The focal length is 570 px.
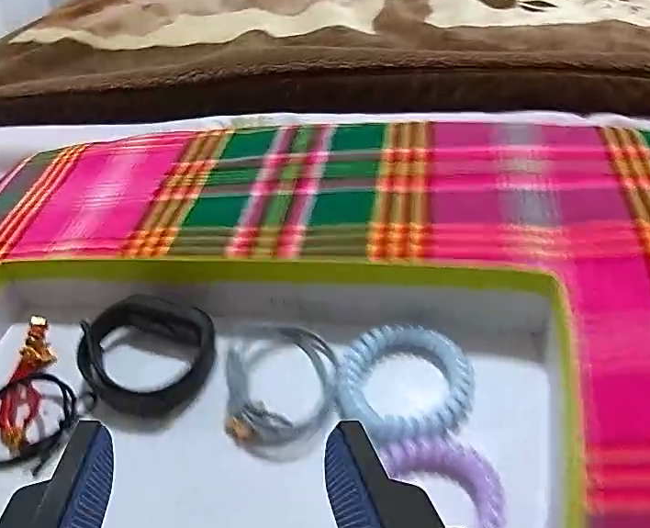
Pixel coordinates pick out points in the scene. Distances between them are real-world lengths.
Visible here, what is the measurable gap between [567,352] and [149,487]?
0.159 meters

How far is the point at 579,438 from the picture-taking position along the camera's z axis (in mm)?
153

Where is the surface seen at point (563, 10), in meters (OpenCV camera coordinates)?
(0.369, -0.371, 0.729)

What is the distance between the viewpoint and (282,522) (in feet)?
0.584

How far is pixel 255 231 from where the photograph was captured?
0.309m

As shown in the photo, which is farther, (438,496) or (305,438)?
(305,438)

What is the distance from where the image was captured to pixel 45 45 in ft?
2.493

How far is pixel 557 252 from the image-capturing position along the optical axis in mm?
262

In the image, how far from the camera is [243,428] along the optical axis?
206mm

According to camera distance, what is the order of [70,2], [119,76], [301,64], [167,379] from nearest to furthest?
[167,379]
[301,64]
[119,76]
[70,2]

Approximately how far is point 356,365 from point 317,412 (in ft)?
0.080

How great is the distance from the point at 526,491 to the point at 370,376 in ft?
0.252

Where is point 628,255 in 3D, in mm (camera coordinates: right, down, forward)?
(150, -6, 249)

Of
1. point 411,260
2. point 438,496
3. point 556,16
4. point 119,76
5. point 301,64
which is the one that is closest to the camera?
point 438,496

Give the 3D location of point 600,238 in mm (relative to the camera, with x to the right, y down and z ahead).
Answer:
(140, -14, 262)

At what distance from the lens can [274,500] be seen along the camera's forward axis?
185 millimetres

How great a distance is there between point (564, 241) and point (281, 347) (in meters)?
0.149

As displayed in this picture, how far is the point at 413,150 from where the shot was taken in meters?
0.343

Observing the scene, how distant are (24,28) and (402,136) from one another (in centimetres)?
83.9

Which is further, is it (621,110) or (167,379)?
(621,110)

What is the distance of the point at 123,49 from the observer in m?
0.736

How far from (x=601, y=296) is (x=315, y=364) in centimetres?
13.4

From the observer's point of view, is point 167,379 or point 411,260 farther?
point 411,260
